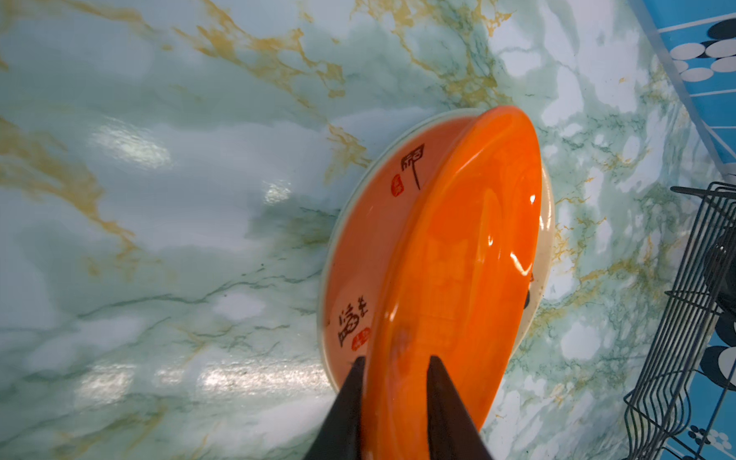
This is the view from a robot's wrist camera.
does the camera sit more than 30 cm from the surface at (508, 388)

no

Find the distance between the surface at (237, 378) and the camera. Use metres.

Roughly 0.130 m from the viewpoint.

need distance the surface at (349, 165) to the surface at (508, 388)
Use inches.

8.8 in

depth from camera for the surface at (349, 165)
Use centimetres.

Close to 12.4 cm.

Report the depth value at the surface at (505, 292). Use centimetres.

Roughly 16.1 cm.

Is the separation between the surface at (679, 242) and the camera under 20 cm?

no

